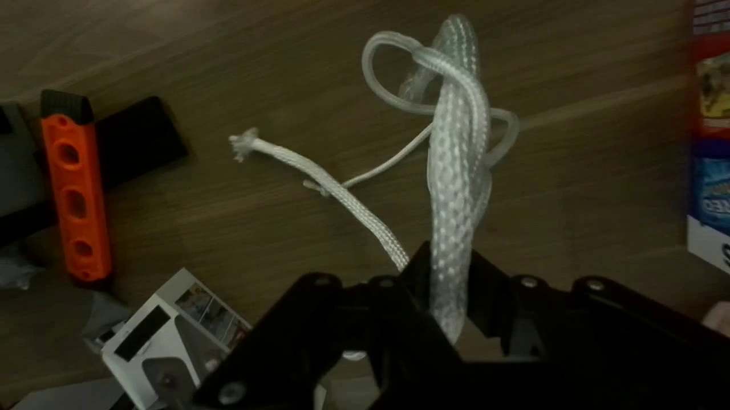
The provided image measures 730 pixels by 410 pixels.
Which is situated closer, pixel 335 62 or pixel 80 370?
pixel 335 62

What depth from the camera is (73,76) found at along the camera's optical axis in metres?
0.44

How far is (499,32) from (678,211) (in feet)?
0.81

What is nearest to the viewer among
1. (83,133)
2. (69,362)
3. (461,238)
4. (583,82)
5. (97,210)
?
(461,238)

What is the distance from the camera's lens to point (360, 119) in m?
0.41

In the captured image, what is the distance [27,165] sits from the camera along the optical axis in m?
0.44

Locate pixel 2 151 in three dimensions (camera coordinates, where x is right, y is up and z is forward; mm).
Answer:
(-368, 57, 423)

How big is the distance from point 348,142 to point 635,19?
0.27 metres

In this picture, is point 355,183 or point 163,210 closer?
point 355,183

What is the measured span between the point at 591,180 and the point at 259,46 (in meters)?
0.35

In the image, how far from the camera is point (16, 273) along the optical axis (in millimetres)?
523

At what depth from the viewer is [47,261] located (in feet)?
1.72

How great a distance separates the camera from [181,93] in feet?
1.40

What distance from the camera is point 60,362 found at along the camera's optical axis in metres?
0.59

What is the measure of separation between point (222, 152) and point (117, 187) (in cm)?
13.9

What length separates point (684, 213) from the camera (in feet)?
1.33

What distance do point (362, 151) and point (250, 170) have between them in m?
0.12

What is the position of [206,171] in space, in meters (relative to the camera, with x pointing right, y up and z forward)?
(-0.174, 0.039, 0.455)

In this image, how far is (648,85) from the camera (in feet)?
1.22

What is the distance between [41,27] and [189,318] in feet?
1.10

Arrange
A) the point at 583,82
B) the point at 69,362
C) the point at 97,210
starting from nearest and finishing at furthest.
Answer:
the point at 583,82 → the point at 97,210 → the point at 69,362

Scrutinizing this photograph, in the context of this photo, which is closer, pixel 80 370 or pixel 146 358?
pixel 146 358

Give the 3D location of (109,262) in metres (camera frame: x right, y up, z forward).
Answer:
(-0.305, -0.065, 0.495)
